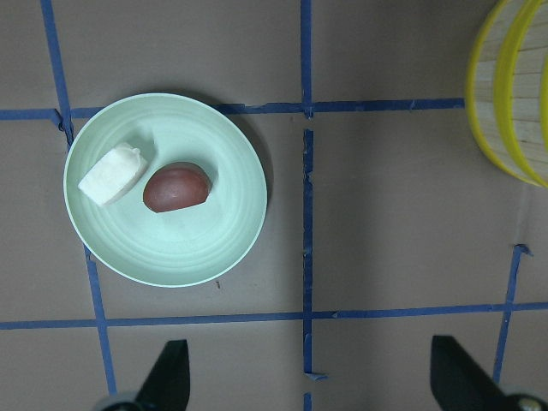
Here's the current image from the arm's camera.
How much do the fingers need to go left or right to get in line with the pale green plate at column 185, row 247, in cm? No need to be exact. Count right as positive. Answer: -11
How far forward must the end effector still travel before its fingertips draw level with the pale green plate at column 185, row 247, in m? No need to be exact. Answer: 0.27
